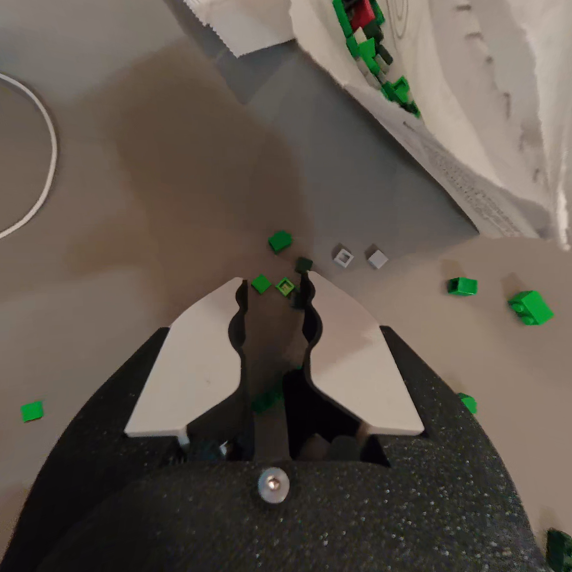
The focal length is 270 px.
Distance of the spot at x=338, y=208 from the lens in cm?
Answer: 15.6 centimetres.
farther from camera: the spot at x=543, y=254 or the spot at x=459, y=432?
Answer: The spot at x=543, y=254.
What's the range from the camera to the spot at x=190, y=215 in cm?
Answer: 15.0 centimetres.
how much further is the spot at x=126, y=70 than the spot at x=111, y=369 from the cam
Give it in cm.
Answer: 2.6 centimetres.
How far is it from the spot at x=338, y=208 over to the spot at x=190, y=215 in cm?
Answer: 8.3 centimetres.
How far into the scene is the spot at x=548, y=277, counting from the camera in cm?
Answer: 15.5 centimetres.
Tell me how far it is between the spot at x=548, y=277 and the spot at x=111, y=369. Give it in cm.
Answer: 24.3 centimetres.
